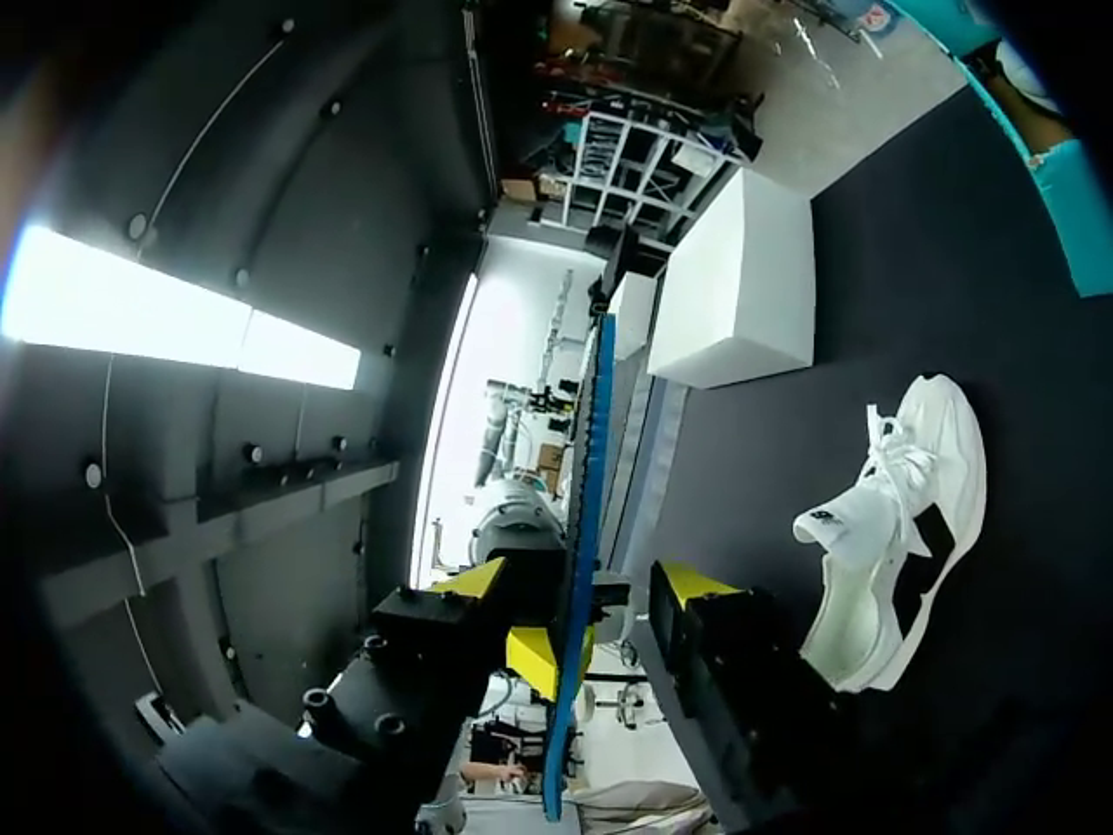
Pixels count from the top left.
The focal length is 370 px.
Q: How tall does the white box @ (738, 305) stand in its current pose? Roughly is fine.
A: 14 centimetres.
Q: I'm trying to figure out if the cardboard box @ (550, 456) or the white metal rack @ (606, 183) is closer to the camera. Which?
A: The white metal rack.
